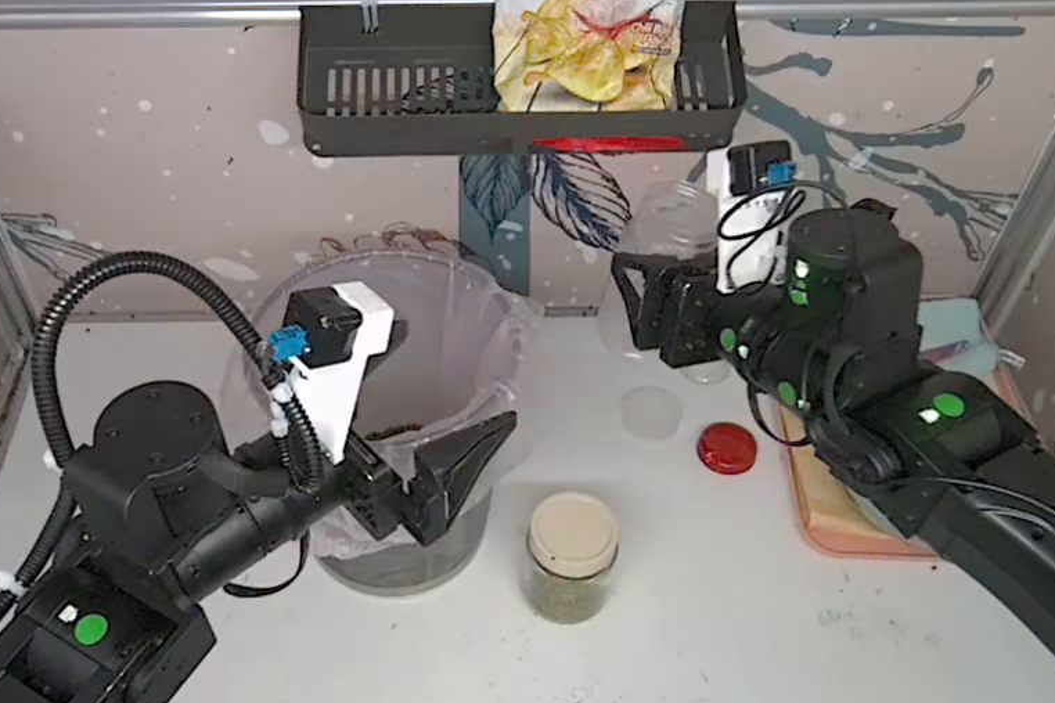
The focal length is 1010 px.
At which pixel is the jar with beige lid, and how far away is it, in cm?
(573, 536), 90.8 cm
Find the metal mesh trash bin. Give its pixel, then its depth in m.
(434, 568), 0.965 m
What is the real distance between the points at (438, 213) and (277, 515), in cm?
71.6
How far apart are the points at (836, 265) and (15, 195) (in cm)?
94.8
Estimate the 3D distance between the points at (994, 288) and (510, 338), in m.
0.722
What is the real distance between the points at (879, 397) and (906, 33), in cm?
65.7
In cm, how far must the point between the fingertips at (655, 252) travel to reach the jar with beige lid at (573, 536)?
28.7
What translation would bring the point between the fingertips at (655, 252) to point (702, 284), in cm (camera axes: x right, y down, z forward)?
1.0, 3.5, -10.1
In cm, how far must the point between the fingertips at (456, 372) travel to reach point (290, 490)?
13.3
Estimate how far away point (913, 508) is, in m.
0.530
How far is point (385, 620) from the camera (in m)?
0.974
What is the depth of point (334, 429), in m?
0.533
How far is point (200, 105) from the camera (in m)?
1.082
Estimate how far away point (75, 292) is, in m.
0.428
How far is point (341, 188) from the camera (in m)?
1.161
